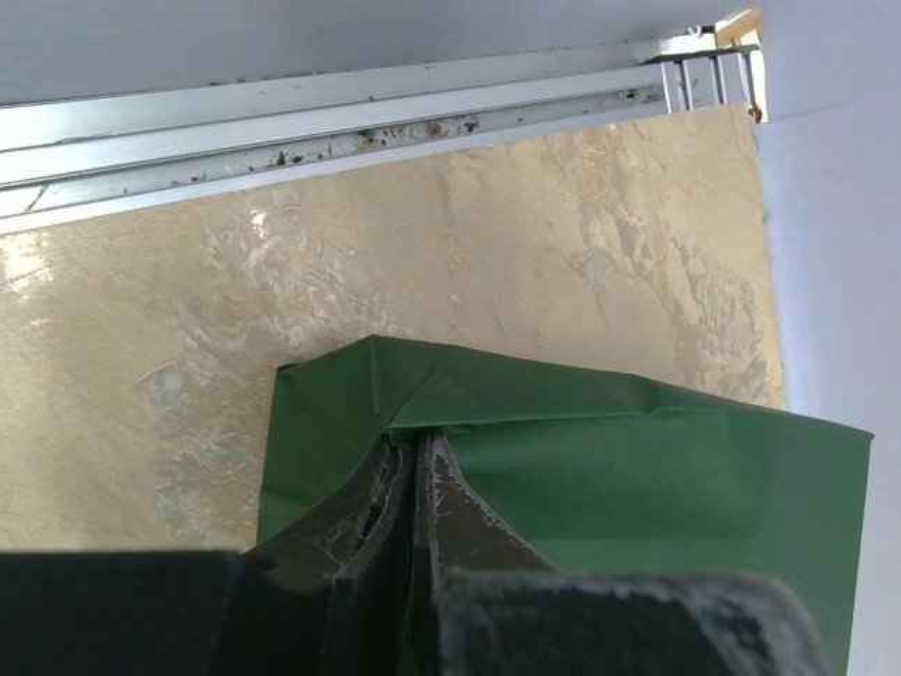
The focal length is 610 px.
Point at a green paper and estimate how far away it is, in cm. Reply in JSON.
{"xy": [645, 475], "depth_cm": 17.9}
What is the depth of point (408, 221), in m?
0.23
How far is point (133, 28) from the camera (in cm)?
22.4
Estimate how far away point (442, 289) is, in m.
0.24
